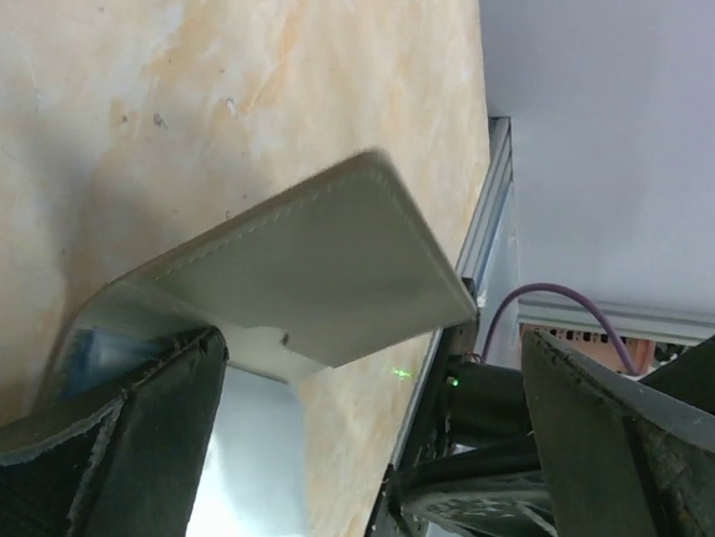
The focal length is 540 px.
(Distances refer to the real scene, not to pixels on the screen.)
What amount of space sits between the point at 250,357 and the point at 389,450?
0.192m

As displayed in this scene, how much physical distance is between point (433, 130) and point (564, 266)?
1.414 ft

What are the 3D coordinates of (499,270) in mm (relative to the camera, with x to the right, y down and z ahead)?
(157, 2, 592)

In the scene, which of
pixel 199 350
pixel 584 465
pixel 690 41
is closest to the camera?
pixel 584 465

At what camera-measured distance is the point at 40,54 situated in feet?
0.352

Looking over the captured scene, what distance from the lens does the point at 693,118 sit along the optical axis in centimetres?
50.0

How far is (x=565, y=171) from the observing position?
597mm

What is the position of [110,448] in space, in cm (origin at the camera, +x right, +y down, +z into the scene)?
(-4.0, 2.9, 8.7)

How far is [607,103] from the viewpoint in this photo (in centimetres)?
52.1

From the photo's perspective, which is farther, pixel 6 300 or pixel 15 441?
pixel 6 300

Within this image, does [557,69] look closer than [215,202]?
No

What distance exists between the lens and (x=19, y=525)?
0.212 ft

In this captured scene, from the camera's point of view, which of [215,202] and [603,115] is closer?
[215,202]

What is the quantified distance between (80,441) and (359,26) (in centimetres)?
20.8

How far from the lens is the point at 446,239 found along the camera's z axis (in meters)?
0.401

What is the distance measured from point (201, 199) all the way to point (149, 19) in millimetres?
47

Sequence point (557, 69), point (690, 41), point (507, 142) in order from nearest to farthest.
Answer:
1. point (690, 41)
2. point (557, 69)
3. point (507, 142)

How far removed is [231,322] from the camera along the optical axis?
145 millimetres

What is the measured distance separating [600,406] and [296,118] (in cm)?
14.3

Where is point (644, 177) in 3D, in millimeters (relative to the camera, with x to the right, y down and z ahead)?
(307, -97, 567)

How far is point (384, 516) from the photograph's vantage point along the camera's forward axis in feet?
1.079

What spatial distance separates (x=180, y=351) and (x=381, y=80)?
0.182m

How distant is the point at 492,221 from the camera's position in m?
0.536
